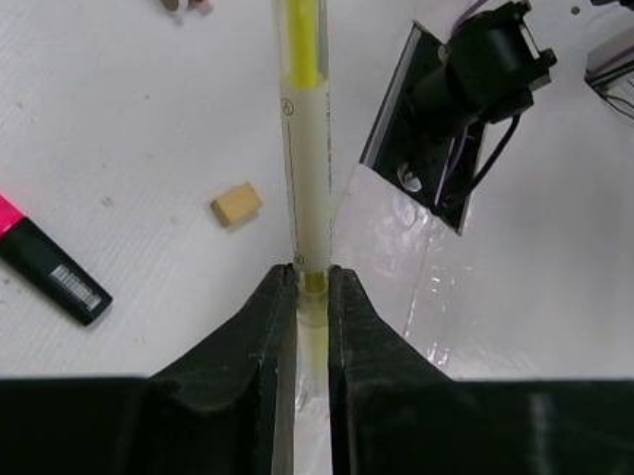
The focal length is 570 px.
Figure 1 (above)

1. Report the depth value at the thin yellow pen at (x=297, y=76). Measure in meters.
0.102 m
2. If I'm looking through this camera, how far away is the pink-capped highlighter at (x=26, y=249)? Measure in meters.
0.341 m
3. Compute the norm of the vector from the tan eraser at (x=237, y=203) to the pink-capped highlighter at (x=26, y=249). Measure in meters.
0.143 m
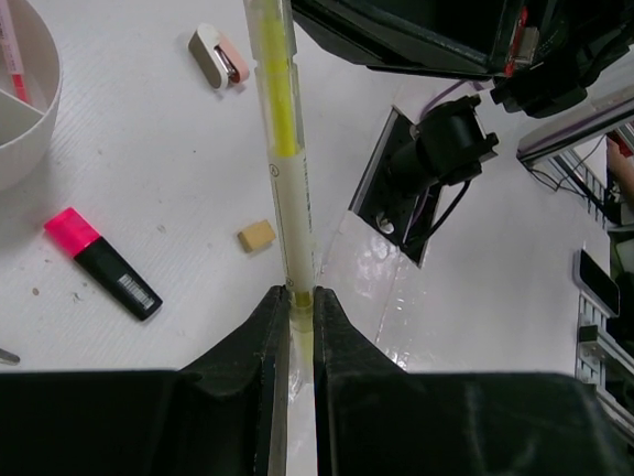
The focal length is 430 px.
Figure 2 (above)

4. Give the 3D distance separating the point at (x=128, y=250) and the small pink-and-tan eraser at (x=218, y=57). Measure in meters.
0.220 m
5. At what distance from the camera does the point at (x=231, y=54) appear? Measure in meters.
0.458 m
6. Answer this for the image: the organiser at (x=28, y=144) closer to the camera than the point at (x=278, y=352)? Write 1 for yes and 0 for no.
0
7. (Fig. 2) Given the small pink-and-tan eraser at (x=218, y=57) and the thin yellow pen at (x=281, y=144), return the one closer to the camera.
The thin yellow pen
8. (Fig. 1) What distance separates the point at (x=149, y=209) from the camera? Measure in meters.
0.401 m
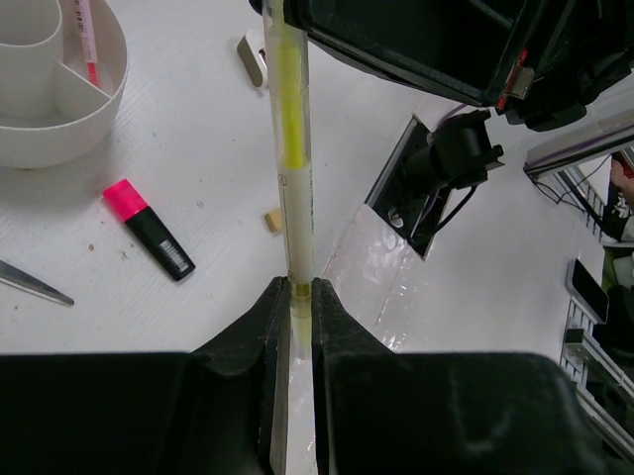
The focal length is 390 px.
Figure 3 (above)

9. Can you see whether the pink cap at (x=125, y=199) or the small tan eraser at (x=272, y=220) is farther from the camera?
The small tan eraser
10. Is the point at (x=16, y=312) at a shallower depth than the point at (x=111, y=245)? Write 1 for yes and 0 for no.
1
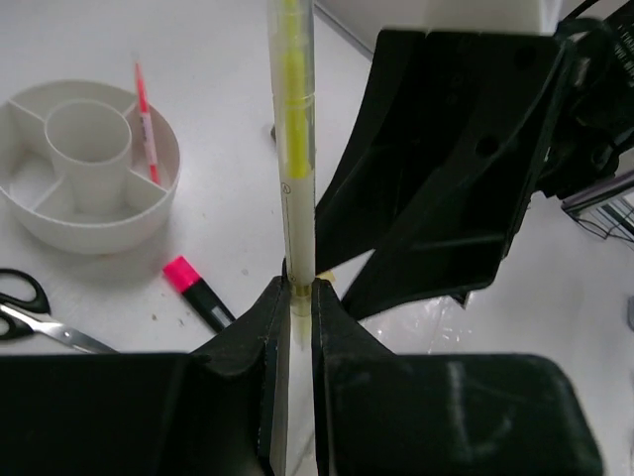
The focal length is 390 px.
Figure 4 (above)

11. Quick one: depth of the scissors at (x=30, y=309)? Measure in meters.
0.343 m
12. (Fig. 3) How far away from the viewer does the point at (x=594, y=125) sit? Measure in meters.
0.668 m
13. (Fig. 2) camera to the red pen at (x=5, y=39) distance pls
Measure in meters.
0.280 m
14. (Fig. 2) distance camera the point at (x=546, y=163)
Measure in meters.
0.861 m
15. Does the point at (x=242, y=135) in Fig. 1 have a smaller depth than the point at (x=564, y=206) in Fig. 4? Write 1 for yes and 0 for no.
1
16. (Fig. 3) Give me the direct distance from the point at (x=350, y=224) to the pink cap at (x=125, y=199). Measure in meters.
0.267 m
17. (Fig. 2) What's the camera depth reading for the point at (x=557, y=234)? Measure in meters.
0.806 m
